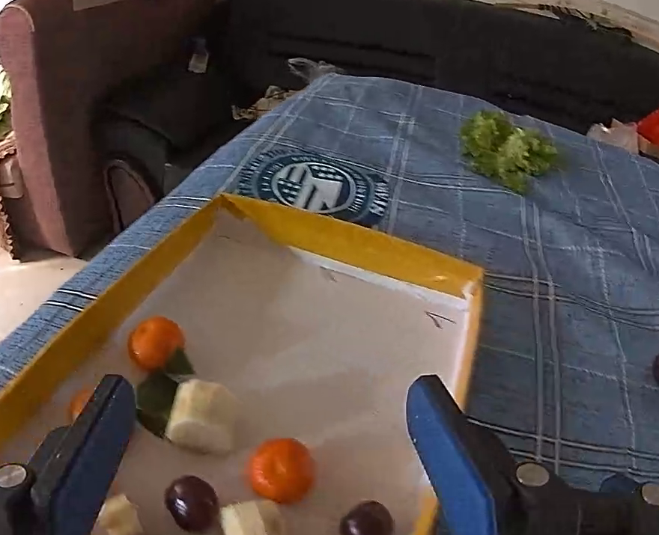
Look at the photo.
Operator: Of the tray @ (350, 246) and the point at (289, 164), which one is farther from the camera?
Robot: point at (289, 164)
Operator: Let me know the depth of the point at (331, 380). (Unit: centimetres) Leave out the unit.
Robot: 29.5
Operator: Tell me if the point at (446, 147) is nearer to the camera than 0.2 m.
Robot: nope
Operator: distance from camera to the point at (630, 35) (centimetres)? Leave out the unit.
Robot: 129.0
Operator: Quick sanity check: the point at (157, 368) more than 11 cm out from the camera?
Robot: yep
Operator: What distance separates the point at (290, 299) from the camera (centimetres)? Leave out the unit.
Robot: 34.9
